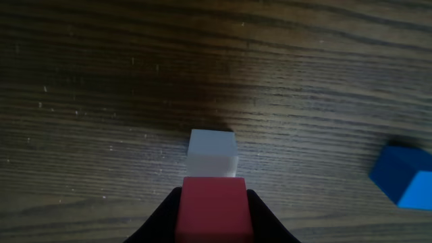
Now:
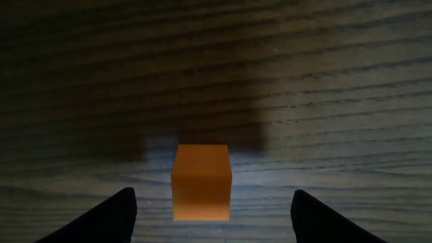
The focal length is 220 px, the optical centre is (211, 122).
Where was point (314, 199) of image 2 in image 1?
on the gripper
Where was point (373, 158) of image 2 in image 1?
out of view
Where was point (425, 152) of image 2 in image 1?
out of view
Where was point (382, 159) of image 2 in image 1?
out of view
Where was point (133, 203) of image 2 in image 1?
on the gripper
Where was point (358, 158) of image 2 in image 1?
out of view
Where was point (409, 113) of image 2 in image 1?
out of view
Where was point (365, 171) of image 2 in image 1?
out of view
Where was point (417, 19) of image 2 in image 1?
out of view
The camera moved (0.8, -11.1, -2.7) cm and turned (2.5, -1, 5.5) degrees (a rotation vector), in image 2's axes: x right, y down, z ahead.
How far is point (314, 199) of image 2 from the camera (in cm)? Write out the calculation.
Same point in image 1: it moves with the camera, so can't triangulate
Depth ~ 8.5 cm
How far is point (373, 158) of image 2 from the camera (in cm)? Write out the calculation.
Same point in image 1: out of view, so can't triangulate
Depth ~ 12.1 cm
